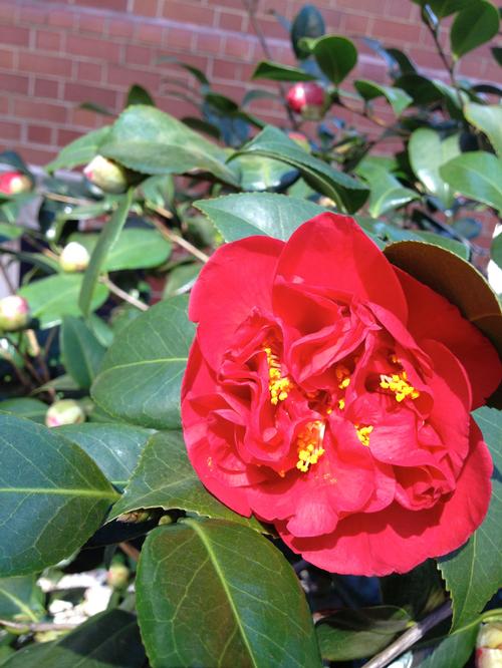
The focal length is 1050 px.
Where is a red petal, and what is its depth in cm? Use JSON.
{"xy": [404, 528], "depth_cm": 32.7}
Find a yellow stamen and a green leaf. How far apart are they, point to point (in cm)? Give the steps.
Yellow stamen: at (310, 445), depth: about 33.4 cm
Green leaf: at (172, 483), depth: about 33.9 cm
Difference in the image plane: about 4.6 cm
Depth difference = 33.9 - 33.4 = 0.5 cm
Straight-line distance = sqrt(difference in the image plane^2 + depth difference^2) = sqrt(4.6^2 + 0.5^2) = 4.6 cm
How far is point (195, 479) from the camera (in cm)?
34.5
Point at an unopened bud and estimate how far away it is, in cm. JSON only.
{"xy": [106, 175], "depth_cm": 48.8}
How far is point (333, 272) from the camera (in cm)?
32.4
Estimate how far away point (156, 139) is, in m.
0.48
